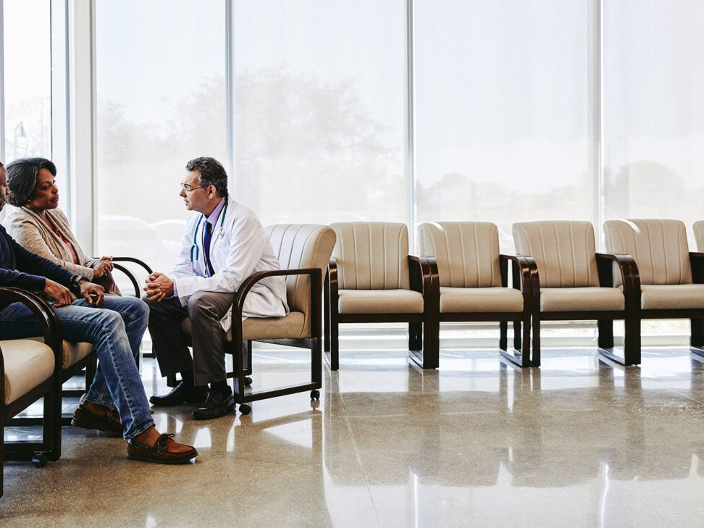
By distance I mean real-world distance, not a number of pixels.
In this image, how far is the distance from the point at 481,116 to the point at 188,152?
7.72 ft

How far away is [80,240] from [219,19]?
204cm

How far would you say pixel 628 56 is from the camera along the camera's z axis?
19.5ft

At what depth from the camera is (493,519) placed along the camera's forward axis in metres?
2.25

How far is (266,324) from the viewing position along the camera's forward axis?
11.9ft

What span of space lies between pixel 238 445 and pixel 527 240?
3008 mm

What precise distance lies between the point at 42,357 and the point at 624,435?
2.42 metres

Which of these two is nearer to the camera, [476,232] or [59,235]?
[59,235]

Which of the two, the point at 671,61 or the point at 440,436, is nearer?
the point at 440,436

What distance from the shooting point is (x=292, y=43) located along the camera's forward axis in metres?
5.68

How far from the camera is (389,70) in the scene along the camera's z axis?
5.79 m

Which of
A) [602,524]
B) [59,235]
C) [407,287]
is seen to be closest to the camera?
[602,524]

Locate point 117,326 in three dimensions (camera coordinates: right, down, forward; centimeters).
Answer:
(-92, 25, 280)

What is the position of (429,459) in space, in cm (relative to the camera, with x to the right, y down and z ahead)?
(30, 76, 283)

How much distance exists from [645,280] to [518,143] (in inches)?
57.3

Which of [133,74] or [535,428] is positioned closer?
[535,428]

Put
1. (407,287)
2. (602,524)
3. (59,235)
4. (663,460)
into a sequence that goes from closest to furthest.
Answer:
(602,524)
(663,460)
(59,235)
(407,287)

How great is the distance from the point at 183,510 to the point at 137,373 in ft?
2.18

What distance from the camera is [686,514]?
7.56 ft

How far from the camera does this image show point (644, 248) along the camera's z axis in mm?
5360

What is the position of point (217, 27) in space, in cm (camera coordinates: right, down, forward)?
(-106, -186, 562)

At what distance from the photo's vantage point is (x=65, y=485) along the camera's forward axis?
249cm

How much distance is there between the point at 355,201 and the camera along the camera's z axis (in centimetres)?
578
